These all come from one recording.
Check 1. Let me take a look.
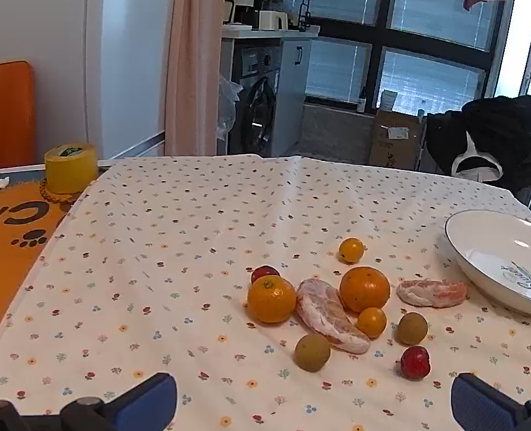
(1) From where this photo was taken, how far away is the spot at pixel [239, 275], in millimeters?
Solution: 385
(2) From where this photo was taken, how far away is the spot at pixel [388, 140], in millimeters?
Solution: 2563
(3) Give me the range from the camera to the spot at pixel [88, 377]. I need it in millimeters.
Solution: 264
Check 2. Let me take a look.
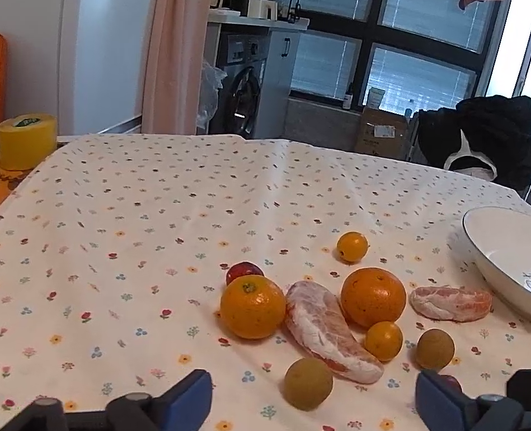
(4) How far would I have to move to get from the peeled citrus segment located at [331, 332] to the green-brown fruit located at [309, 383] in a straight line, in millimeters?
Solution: 45
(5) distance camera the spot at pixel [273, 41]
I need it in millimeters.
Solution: 2188
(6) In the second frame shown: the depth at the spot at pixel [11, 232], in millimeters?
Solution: 305
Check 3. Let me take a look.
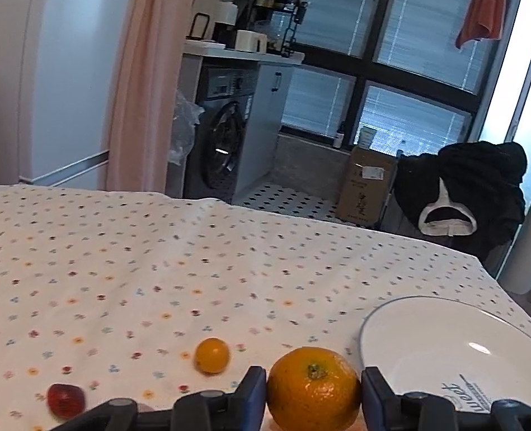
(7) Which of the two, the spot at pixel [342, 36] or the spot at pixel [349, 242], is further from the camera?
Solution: spot at pixel [342, 36]
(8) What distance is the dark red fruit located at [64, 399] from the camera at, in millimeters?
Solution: 209
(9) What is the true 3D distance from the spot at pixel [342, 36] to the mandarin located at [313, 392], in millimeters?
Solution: 2894
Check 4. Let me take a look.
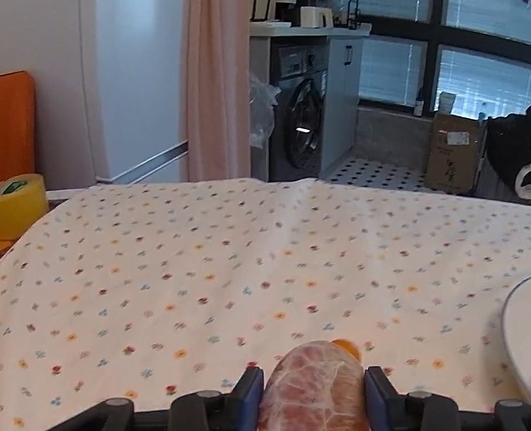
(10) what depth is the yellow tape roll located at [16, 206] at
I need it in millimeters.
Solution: 411
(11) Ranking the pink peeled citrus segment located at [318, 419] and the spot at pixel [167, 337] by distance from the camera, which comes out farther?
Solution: spot at pixel [167, 337]
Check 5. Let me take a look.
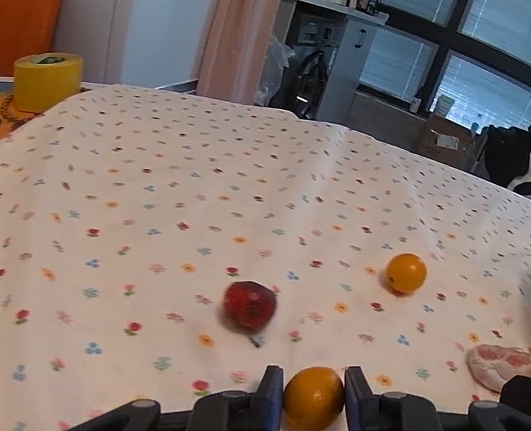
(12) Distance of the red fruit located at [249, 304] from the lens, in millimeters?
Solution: 185
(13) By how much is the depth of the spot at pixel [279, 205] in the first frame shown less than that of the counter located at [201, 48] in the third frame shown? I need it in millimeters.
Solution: 994
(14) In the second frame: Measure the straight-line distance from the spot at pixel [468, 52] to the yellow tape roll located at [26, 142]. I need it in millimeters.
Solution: 2781
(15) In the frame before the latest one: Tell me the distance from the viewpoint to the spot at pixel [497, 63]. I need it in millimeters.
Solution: 2283
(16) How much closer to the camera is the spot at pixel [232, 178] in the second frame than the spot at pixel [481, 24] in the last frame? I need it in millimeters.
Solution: 1791
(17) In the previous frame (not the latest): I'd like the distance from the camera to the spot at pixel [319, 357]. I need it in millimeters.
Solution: 137
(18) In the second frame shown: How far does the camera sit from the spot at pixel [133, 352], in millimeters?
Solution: 217
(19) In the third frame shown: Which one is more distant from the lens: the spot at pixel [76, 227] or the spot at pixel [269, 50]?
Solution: spot at pixel [269, 50]
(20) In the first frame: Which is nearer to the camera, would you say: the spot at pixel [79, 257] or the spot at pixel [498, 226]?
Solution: spot at pixel [79, 257]
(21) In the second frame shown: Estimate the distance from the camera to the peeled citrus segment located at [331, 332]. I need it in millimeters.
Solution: 236
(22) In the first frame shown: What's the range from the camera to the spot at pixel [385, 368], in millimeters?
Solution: 290
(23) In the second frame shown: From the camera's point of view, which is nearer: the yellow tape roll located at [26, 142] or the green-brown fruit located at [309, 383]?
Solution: green-brown fruit
